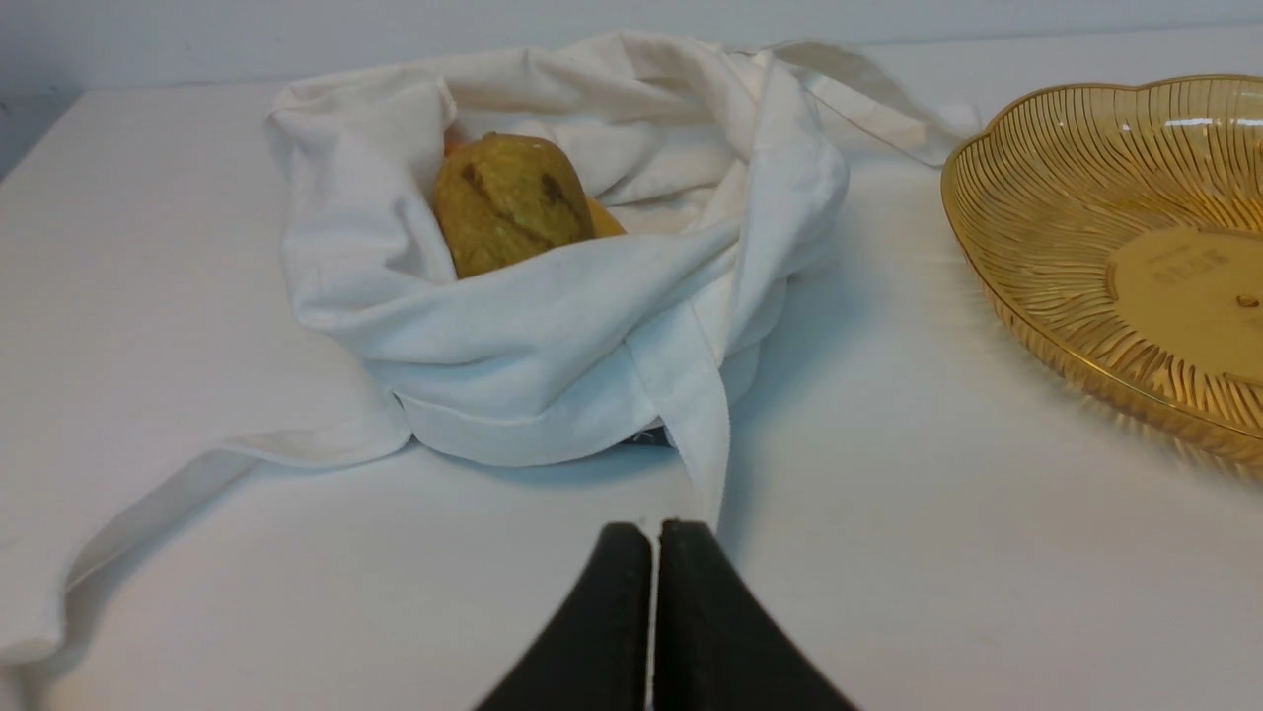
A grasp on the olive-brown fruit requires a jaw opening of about 4.3cm.
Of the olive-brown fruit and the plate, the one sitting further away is the plate.
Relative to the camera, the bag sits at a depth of 24.9cm.
